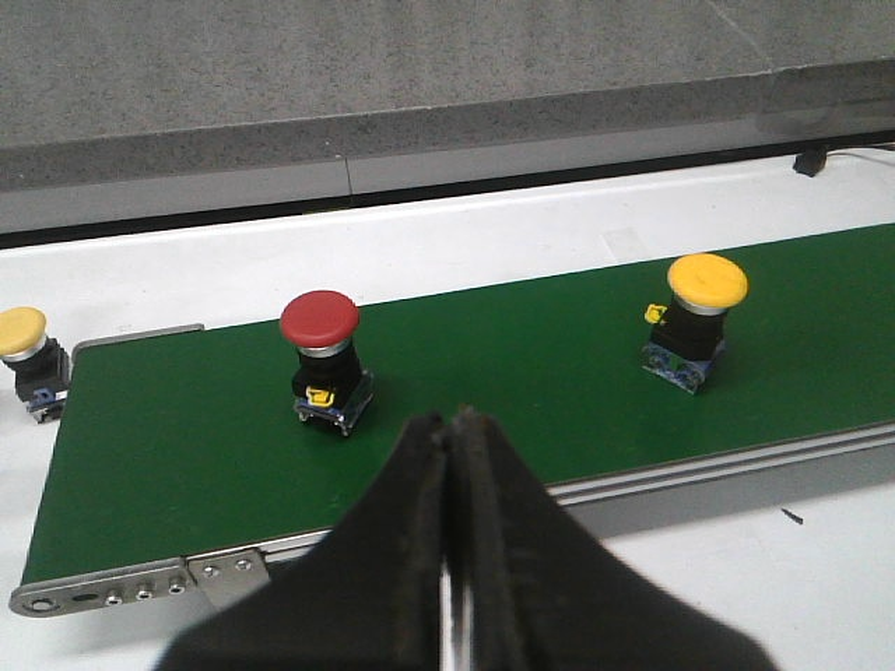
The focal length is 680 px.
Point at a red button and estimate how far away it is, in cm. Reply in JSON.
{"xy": [322, 318], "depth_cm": 32.8}
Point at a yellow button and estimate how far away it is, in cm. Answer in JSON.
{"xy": [706, 280], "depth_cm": 34.3}
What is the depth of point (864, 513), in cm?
40.3
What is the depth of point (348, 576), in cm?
6.9
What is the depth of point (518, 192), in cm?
63.0
